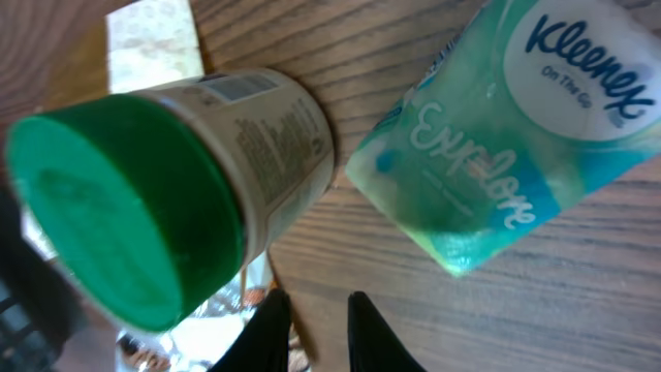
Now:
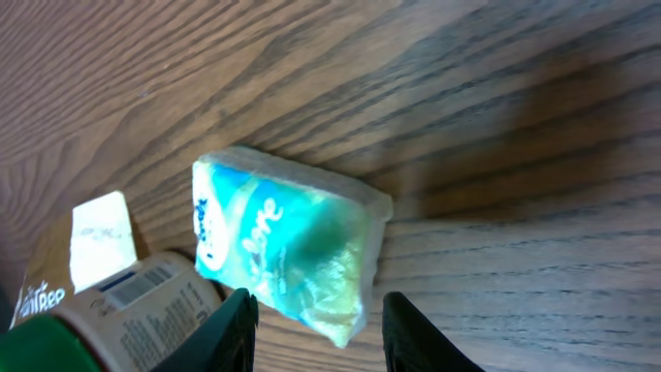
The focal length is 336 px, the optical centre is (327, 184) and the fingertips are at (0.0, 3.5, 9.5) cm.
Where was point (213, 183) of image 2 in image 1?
out of view
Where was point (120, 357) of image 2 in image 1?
[238, 159]
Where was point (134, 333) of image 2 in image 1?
[251, 136]
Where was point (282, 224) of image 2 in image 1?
out of view
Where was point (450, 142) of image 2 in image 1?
out of view
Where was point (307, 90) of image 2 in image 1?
out of view
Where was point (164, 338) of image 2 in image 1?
[284, 155]
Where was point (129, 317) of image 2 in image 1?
[241, 115]
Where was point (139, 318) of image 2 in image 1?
[254, 120]
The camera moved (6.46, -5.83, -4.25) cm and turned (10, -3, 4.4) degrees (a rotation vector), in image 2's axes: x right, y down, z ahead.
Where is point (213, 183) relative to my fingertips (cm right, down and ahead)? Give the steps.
Same point in image 1: out of view, so can't triangulate
Depth by eye ≈ 11.9 cm
Right of the camera = (x - centre x) × depth / focal length = (213 - 327) × 11.9 / 336 = -4.0 cm
Down from the camera = (y - centre y) × depth / focal length = (183 - 184) × 11.9 / 336 = 0.0 cm
From the fingertips = (right, down, depth) - fingertips = (-4.0, 0.0, 11.9) - (0.0, 3.5, 9.5) = (-4.0, -3.5, 2.4) cm
If I closed now, would that point be between the fingertips? no
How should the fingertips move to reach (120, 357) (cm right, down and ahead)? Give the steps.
Same point in image 1: (238, 159)
Lens distortion: small
Without the rotation = (238, 159) rotated by (-10, 3, -4.4) degrees = (257, 224)
Parallax in x = 257 - 120 = 137 px
Pixels from centre = 257 - 327 = -70 px
Depth = (focal length × move right - pixels from centre × move ahead) / parallax = (336 × 6.46 - (-70) × (-4.25)) / 137 = (2170.56 - 297.5) / 137 = 1873.06 / 137 = 13.7 cm
Right of the camera ≈ -8.6 cm
Down from the camera ≈ 7.2 cm
From the fingertips = (right, down, depth) - fingertips = (-8.6, 7.2, 13.7) - (0.0, 3.5, 9.5) = (-8.6, 3.7, 4.2) cm
If I closed now, would that point be between the fingertips? no
